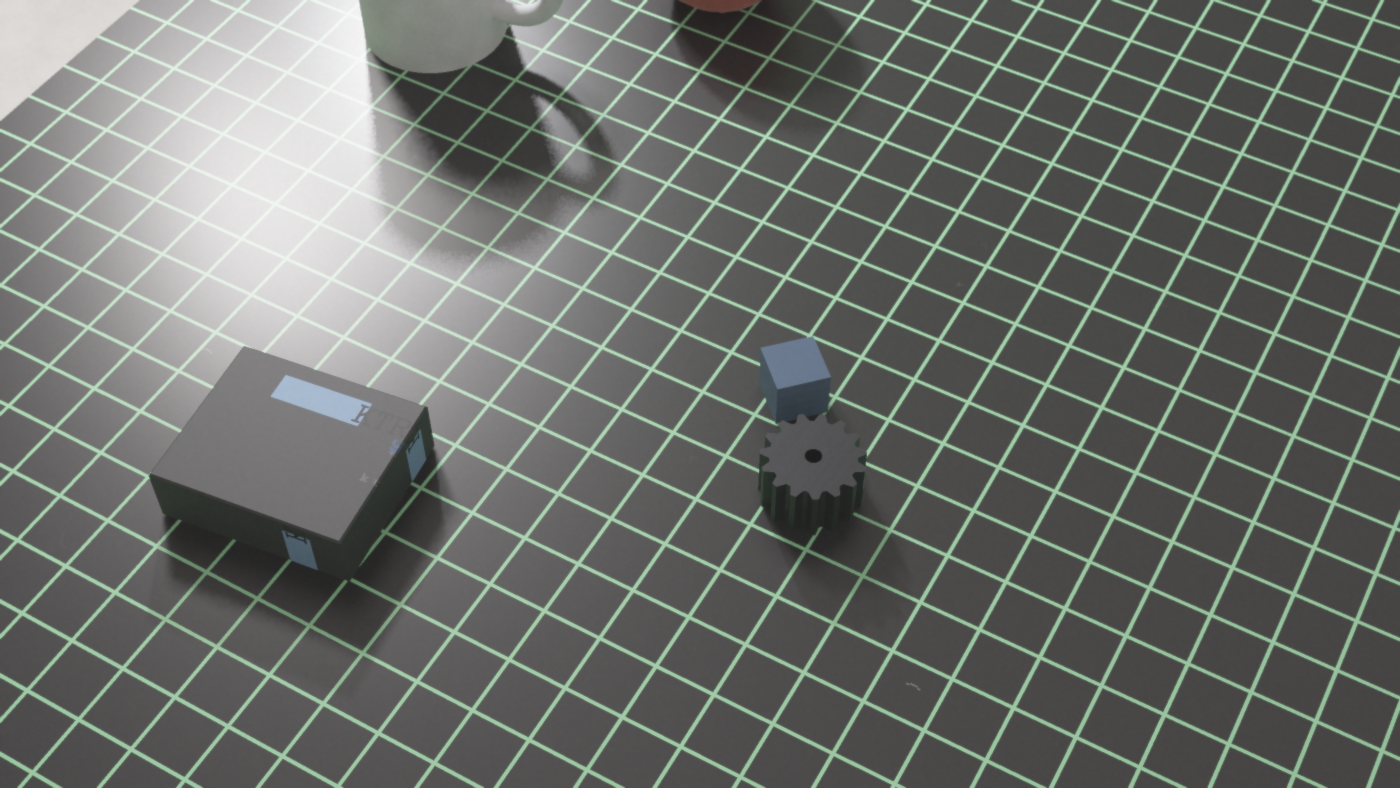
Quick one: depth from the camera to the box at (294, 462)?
I'd estimate 28.4 inches.

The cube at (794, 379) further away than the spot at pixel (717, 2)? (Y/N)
N

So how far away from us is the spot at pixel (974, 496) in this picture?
Somewhere near 29.3 inches.

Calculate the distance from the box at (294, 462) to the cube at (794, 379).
roughly 7.7 inches

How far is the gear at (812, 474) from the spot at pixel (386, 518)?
Around 6.5 inches, point to point.

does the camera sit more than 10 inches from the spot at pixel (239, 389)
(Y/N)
Y

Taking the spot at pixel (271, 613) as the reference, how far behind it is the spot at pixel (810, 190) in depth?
Looks like 5.5 inches.

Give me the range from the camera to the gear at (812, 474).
The camera is 28.4 inches from the gear at (812, 474).

